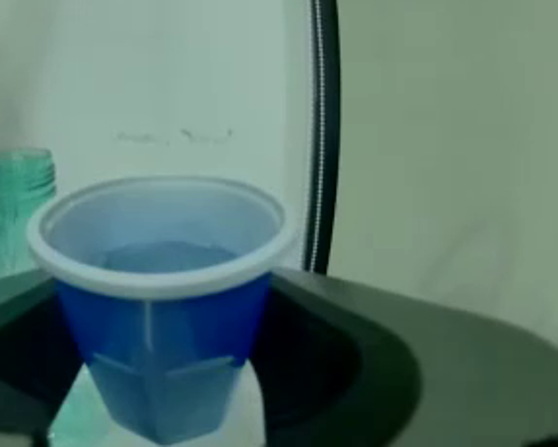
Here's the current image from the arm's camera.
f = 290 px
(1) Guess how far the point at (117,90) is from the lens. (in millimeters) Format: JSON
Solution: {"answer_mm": 210}
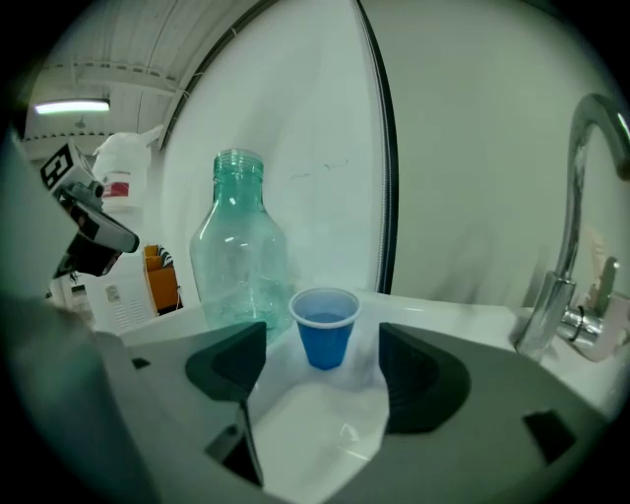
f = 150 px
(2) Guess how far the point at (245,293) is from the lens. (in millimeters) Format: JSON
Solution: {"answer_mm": 160}
